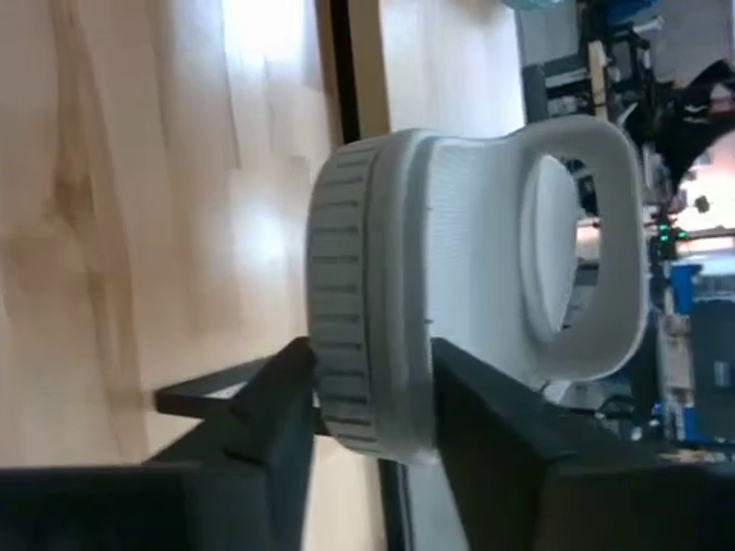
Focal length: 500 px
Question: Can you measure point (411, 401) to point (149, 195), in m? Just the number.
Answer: 0.209

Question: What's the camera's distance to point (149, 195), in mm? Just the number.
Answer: 249

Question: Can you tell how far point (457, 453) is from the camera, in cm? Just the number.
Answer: 8.7

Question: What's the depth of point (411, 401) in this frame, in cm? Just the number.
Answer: 9.2

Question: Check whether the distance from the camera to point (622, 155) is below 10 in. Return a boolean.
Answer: true

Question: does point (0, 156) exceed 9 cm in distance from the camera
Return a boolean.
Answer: true

